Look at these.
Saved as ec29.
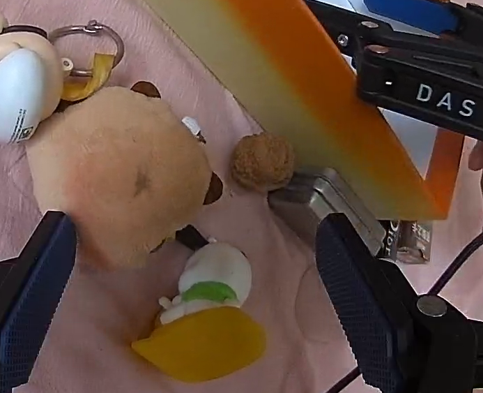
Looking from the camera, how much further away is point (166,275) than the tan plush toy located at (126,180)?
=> About 5 cm
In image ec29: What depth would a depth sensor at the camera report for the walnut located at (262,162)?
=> About 17 cm
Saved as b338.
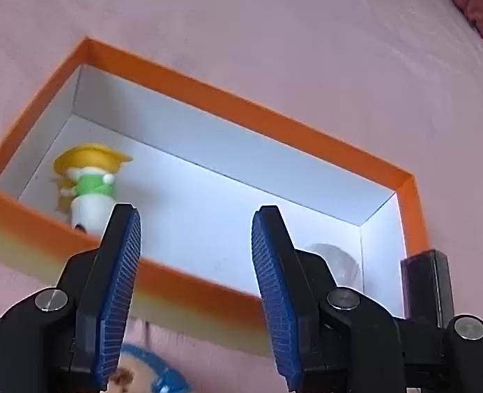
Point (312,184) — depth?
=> About 30 cm
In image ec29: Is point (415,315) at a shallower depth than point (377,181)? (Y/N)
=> Y
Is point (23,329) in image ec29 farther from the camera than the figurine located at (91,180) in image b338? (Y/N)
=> N
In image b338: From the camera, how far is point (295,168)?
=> About 29 cm
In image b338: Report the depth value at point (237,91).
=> About 37 cm
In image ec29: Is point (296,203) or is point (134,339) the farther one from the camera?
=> Point (296,203)
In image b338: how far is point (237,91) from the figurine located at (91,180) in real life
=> About 19 cm
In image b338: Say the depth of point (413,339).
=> About 8 cm
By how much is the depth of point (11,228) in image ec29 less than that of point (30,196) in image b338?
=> 11 cm
